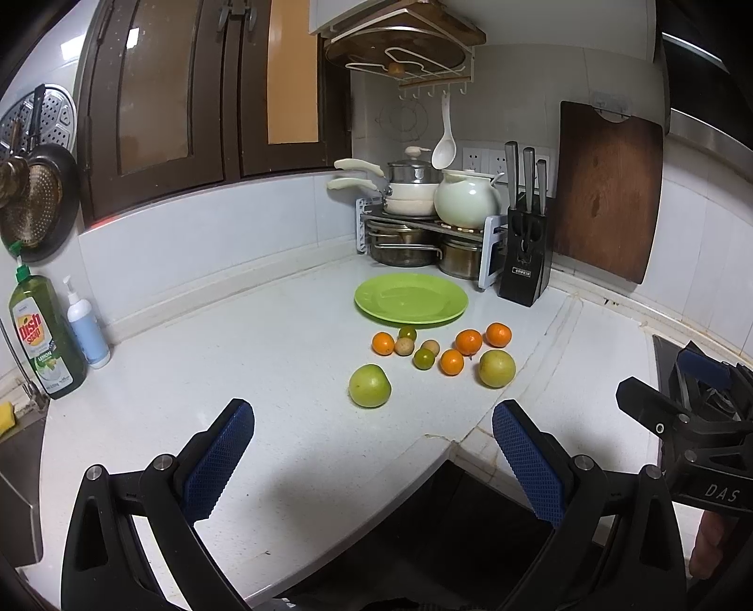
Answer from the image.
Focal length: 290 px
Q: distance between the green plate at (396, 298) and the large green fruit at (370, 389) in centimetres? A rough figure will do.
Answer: 30
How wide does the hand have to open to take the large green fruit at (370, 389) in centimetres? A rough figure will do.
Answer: 5
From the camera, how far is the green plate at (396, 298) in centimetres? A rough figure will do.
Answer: 58
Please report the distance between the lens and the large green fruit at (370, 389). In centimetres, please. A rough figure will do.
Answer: 31
